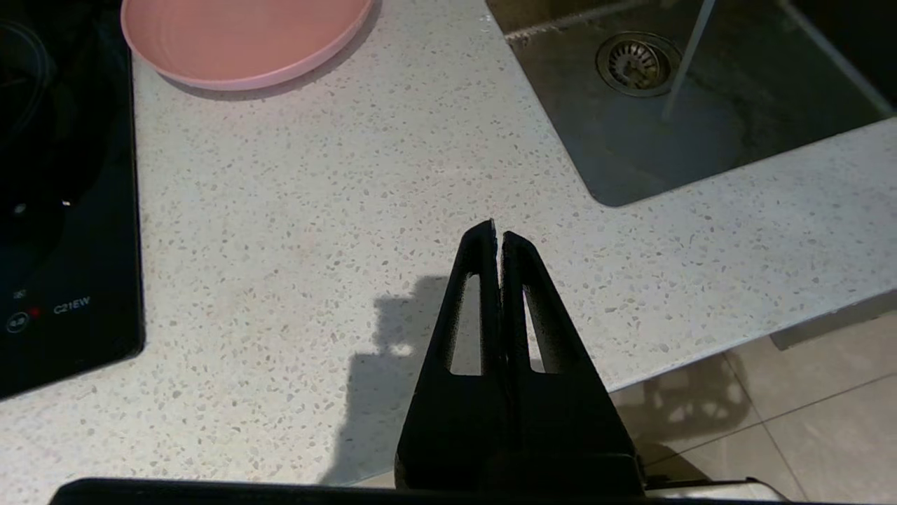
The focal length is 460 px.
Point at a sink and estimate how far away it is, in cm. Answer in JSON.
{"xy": [736, 139], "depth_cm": 56.4}
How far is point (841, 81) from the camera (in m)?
0.585
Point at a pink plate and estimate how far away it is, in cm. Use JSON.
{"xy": [246, 35], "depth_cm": 36.3}
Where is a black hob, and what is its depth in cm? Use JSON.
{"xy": [62, 196], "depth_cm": 30.6}
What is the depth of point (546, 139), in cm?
31.6
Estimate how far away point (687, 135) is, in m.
0.570
